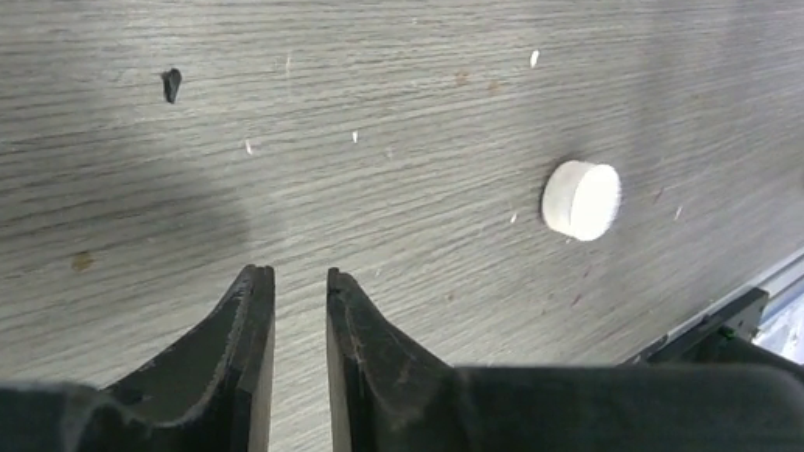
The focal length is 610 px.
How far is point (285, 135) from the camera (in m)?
0.158
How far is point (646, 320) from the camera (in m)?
0.364
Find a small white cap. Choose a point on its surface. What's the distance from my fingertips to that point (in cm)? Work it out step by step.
Where the fingertips would meet: at (298, 284), depth ≈ 14.9 cm
Small white cap: at (582, 194), depth ≈ 23.7 cm
Forward = object depth - fingertip depth = 23.7 - 14.9 = 8.8 cm
Right of the fingertips ≈ 10.8 cm
Down from the fingertips ≈ -2.4 cm
Total distance = √(forward² + right² + down²) = √(8.8² + 10.8² + (-2.4)²) = 14.1 cm
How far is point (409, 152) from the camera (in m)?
0.189
